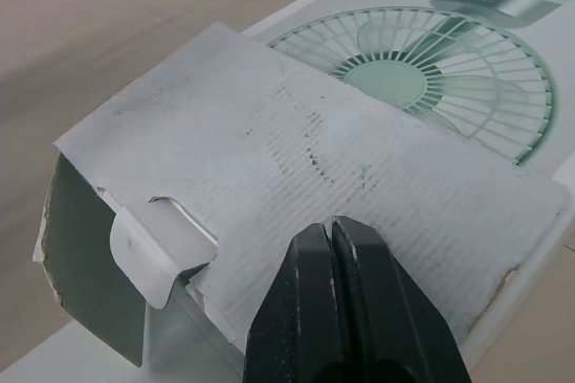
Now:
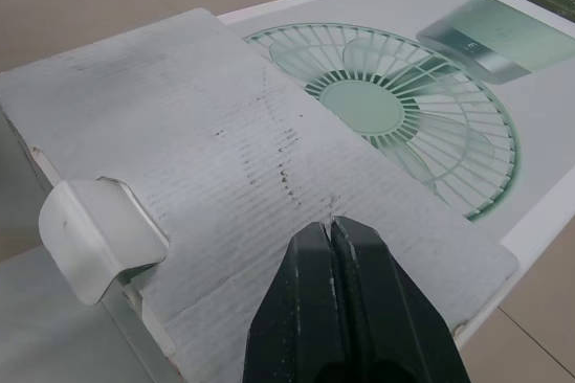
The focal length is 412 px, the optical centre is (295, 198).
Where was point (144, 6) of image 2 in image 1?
[179, 43]
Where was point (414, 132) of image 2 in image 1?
[439, 97]
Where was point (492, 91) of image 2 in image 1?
[518, 36]
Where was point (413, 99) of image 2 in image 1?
[434, 66]
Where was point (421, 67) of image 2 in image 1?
[439, 31]
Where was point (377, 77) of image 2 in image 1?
[394, 53]
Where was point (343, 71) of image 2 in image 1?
[359, 56]
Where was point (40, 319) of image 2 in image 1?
[147, 331]
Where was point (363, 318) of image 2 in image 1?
on the gripper
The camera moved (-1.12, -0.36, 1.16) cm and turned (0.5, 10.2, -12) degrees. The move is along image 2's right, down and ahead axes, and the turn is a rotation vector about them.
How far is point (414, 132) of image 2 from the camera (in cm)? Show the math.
In image 1: (439, 97)
Lens distortion: small
Without the rotation = (439, 97) rotated by (-0.5, -10.2, 12) degrees = (377, 129)
Shift in x = 377 − 414 = -37 px
Pixels from centre = 377 − 295 = 82 px
Depth = (focal length × move right − pixels from centre × move ahead) / shift = (412 × (-1.12) − 82 × 1.16) / (-37) = (-461.44 − 95.12) / (-37) = -556.56 / (-37) = 15.0 cm
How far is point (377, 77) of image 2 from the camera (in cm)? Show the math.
In image 1: (394, 53)
Lens distortion: small
Without the rotation = (394, 53) rotated by (-0.5, -10.2, 12) degrees = (346, 77)
Shift in x = 346 − 377 = -31 px
Pixels from centre = 346 − 295 = 51 px
Depth = (focal length × move right − pixels from centre × move ahead) / shift = (412 × (-1.12) − 51 × 1.16) / (-31) = (-461.44 − 59.16) / (-31) = -520.6 / (-31) = 16.8 cm
